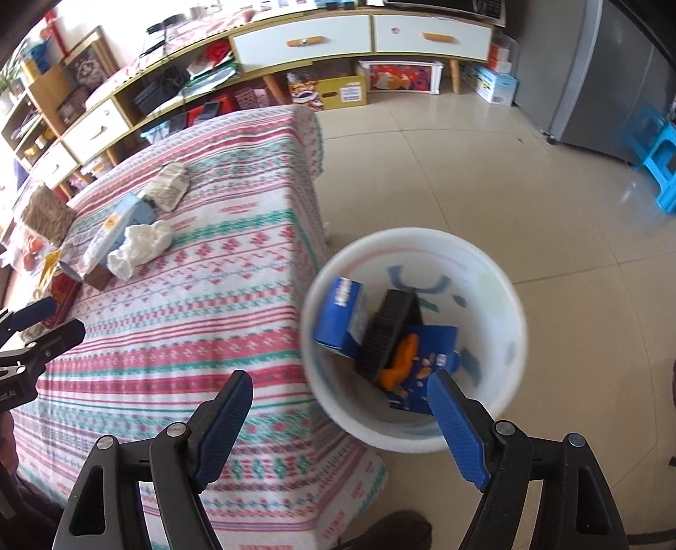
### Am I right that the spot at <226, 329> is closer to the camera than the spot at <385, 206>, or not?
yes

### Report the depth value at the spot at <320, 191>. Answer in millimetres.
697

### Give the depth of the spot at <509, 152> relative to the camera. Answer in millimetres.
738

